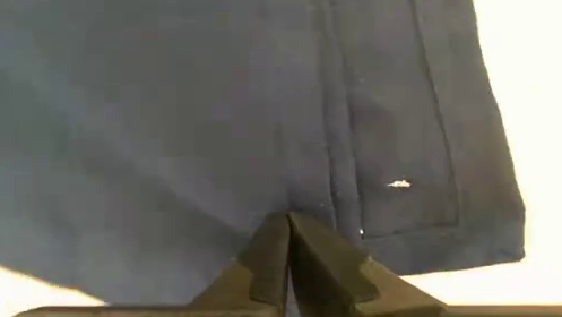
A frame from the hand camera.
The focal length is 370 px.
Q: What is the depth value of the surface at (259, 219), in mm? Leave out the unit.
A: 110
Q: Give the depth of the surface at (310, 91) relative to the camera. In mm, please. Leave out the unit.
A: 106
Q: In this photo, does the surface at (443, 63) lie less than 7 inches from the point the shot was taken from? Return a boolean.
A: true
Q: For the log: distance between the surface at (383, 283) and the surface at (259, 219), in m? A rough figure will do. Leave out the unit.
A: 0.05
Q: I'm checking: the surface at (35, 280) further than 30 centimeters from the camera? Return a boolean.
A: false
